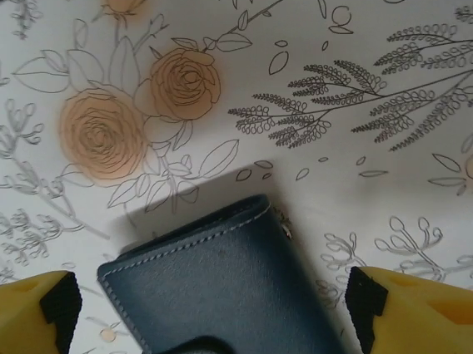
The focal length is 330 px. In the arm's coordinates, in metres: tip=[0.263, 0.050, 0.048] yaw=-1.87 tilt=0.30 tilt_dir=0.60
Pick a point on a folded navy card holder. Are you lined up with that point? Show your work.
Folded navy card holder: at (223, 285)
Going straight down, the gripper lands at: (226, 247)
Gap right in the image ~ -0.001 m
Gap up in the image ~ -0.016 m
Image right, in the arm's axes = (cos(yaw), sin(yaw)) = (cos(-1.87), sin(-1.87)) = (-0.295, -0.956)
Image up, in the arm's axes = (-sin(yaw), cos(yaw)) = (0.956, -0.295)
Move = gap right * image right + gap up * image up = -0.001 * (-0.295, -0.956) + (-0.016) * (0.956, -0.295) = (-0.015, 0.006) m
Target = tip + move = (0.263, 0.050) + (-0.015, 0.006) = (0.248, 0.056) m
Distance to move = sqrt((-0.015)**2 + 0.006**2) = 0.016 m
Lined up (within 0.02 m)? 0.016 < 0.02, so yes
